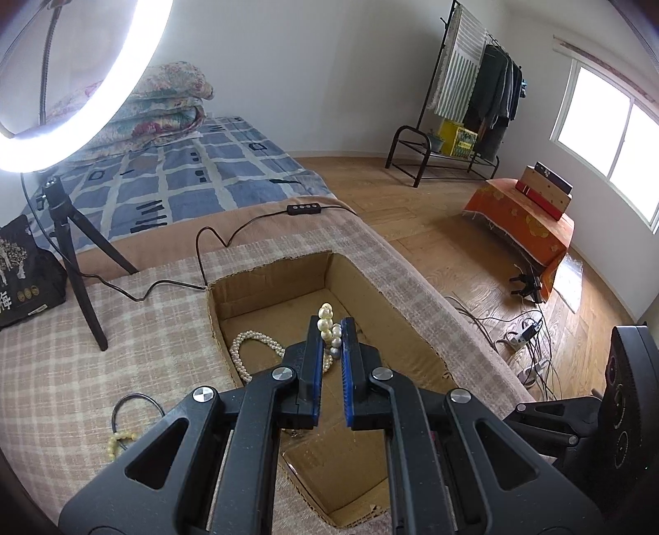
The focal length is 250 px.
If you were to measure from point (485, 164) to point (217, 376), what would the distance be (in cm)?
284.4

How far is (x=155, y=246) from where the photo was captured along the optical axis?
345mm

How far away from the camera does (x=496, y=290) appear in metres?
0.986

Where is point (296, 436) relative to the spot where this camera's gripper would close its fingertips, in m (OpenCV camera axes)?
(-0.031, 0.133, 0.065)

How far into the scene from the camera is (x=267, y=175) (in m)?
0.649

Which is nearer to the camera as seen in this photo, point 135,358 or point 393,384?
point 393,384

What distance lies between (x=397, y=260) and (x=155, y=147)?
91.9cm

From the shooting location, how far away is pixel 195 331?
263 mm

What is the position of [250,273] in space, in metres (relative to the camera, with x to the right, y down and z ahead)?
(-0.087, 0.015, 0.270)

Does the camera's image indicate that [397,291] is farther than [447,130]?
No

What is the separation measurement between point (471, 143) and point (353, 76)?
1.182 meters

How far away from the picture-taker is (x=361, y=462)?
0.182 m

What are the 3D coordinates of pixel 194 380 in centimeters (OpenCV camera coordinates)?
(-14.3, 12.8, 21.8)

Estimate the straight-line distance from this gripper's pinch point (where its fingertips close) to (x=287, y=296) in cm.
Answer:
19.6

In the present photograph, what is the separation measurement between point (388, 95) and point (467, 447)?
2136 mm

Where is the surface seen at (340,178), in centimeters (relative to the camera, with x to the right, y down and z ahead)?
(6.4, -50.4, 152.5)

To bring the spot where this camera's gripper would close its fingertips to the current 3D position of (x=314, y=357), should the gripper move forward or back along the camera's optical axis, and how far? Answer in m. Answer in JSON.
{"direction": "back", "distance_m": 0.039}

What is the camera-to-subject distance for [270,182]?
0.606 meters

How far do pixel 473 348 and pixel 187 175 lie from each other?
0.741 metres

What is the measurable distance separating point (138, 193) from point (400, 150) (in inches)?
80.75

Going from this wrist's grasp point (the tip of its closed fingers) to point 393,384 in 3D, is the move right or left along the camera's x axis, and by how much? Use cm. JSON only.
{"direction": "right", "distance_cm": 2.1}

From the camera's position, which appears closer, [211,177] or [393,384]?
[393,384]

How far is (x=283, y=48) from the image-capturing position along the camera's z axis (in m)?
1.085

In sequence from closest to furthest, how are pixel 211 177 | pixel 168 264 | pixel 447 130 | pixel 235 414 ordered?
1. pixel 235 414
2. pixel 168 264
3. pixel 211 177
4. pixel 447 130

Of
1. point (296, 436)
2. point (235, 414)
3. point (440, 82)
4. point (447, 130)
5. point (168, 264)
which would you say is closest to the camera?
point (235, 414)

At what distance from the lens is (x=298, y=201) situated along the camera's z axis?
526mm

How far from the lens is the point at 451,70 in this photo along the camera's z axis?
1.256 meters
